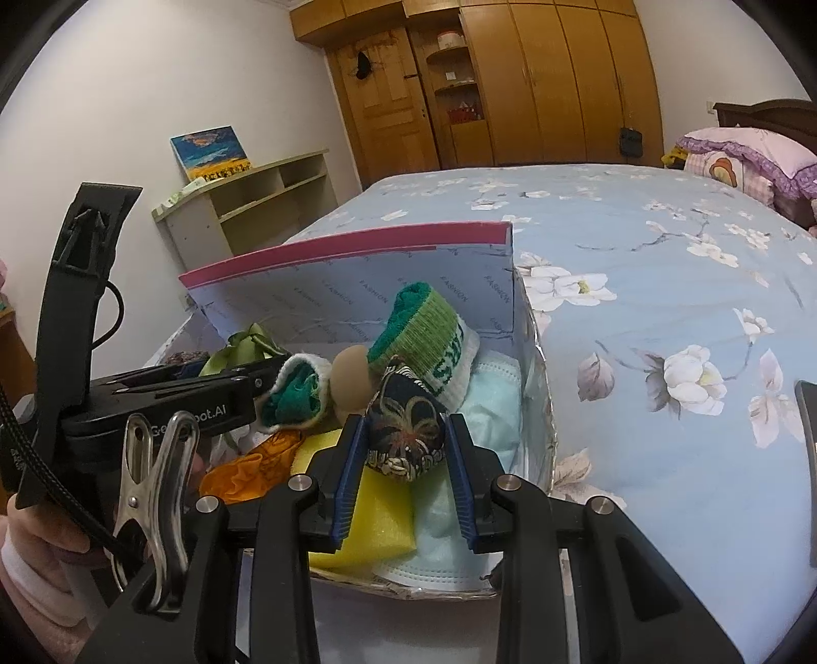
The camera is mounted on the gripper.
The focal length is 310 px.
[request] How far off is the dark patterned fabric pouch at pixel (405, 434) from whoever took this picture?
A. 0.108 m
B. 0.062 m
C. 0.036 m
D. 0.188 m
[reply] A
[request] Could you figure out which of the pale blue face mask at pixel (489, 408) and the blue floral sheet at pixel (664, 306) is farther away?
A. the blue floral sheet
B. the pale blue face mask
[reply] A
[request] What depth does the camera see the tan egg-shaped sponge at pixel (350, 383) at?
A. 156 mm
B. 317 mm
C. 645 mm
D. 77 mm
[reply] A
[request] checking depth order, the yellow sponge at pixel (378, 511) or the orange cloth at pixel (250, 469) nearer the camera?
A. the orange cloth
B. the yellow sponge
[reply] B
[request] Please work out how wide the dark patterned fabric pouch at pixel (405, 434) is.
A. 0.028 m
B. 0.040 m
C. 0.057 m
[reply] A
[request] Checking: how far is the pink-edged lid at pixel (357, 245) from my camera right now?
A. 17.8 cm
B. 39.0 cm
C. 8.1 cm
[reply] A
